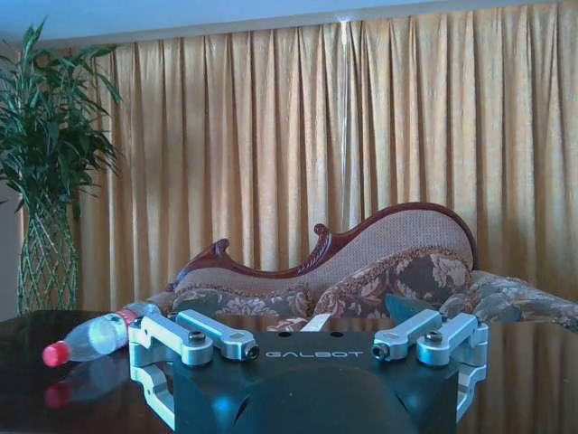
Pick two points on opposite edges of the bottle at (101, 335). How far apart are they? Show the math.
Physical span ~ 5.9 cm
Edges: (95, 319), (108, 352)
Apparent span = sqrt((108 - 95)**2 + (352 - 319)**2) = 35 px
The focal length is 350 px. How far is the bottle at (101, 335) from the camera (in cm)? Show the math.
Distance from the camera = focal length * physical span / apparent span = 350 * 5.9 / 35 = 59.0 cm
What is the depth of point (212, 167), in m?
2.60
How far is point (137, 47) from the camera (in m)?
2.65
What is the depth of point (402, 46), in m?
2.42
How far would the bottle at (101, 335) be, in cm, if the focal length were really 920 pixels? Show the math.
Distance from the camera = focal length * physical span / apparent span = 920 * 5.9 / 35 = 155.1 cm
